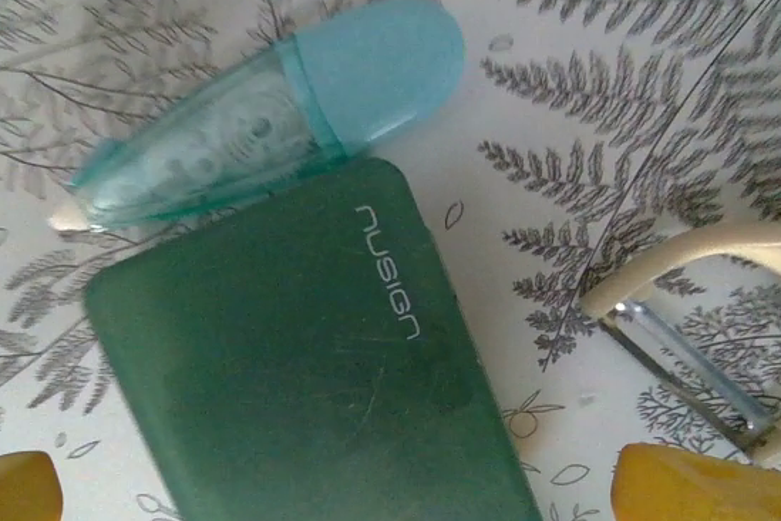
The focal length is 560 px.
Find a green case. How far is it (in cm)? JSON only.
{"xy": [312, 395], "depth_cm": 10.6}
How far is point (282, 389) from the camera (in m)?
0.11
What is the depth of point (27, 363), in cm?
13.6
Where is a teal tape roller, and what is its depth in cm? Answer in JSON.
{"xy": [269, 117], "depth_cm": 11.4}
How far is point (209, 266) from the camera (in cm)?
10.3
